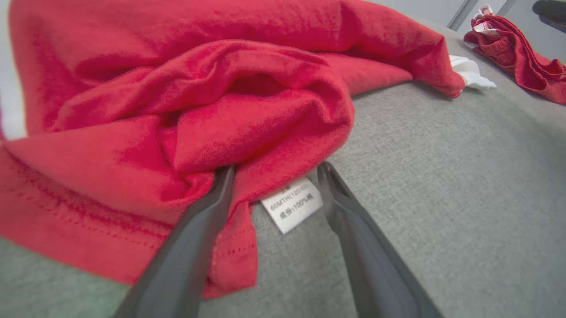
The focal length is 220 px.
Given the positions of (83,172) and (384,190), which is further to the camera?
(384,190)

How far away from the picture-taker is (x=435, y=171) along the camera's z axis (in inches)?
4.77

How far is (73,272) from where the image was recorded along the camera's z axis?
0.07 meters

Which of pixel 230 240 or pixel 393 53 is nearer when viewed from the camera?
pixel 230 240

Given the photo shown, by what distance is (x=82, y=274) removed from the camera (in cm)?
6.5

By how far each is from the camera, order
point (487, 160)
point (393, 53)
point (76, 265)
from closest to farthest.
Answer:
1. point (76, 265)
2. point (487, 160)
3. point (393, 53)

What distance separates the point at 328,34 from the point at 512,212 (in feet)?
0.48

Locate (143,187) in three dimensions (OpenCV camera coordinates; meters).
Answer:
(-0.050, 0.013, 0.077)

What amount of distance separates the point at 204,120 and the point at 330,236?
7.1 centimetres

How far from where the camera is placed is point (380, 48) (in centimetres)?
15.5

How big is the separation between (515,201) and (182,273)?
0.18 meters

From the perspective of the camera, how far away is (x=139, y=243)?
75 millimetres

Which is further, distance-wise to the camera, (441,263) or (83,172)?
(441,263)

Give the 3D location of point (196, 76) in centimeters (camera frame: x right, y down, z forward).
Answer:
(-3.5, -3.1, 8.7)

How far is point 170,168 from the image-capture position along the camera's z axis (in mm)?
88

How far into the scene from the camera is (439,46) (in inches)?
6.29

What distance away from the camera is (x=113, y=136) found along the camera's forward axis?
7.8 centimetres

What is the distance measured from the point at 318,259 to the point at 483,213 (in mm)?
98

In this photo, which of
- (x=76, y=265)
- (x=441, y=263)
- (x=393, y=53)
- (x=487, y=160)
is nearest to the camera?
(x=76, y=265)

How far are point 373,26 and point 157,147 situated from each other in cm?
14.7

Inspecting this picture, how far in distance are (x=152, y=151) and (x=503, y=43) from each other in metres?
0.41

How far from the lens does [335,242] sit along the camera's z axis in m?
0.09

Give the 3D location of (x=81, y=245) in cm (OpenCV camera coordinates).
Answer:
(-6.6, 3.1, 6.8)
